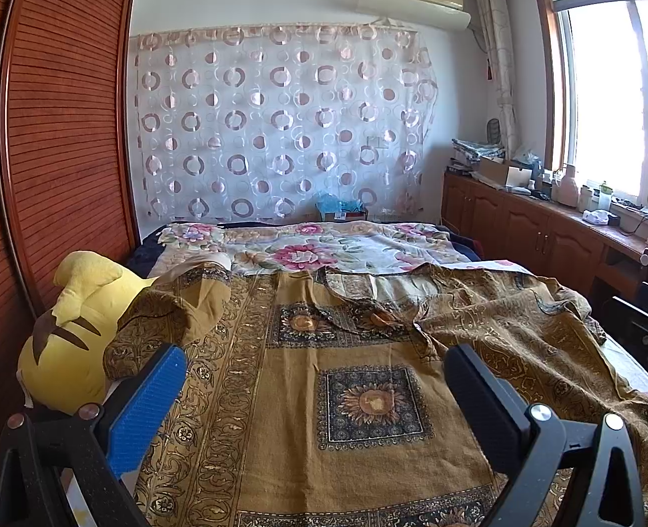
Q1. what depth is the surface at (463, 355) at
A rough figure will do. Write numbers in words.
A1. Nine centimetres

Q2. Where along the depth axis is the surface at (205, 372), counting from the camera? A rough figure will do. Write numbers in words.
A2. Twenty-nine centimetres

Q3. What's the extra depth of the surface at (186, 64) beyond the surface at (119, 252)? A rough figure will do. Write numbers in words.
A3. Fifty-nine centimetres

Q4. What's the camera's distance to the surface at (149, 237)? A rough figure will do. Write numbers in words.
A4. One hundred twenty-three centimetres

